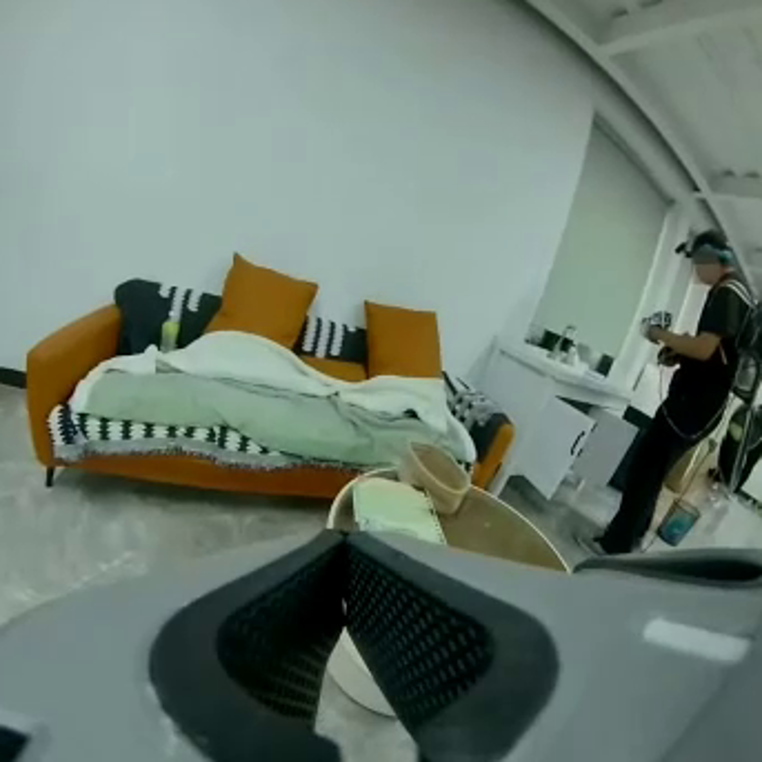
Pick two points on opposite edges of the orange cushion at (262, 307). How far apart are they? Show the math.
True size: about 34.1 cm
Endpoints: (223, 293), (302, 323)
Size in the image = sqrt((302 - 223)^2 + (323 - 293)^2) = 85 px
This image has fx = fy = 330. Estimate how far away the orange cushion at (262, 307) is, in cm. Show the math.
Distance from the camera = focal length * true size / size in the image = 330 * 34.1 / 85 = 132.4 cm
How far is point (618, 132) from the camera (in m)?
1.736
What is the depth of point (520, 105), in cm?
146.2
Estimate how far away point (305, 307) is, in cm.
141.0
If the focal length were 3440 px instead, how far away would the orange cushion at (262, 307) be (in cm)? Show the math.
Distance from the camera = focal length * true size / size in the image = 3440 * 34.1 / 85 = 1380.0 cm
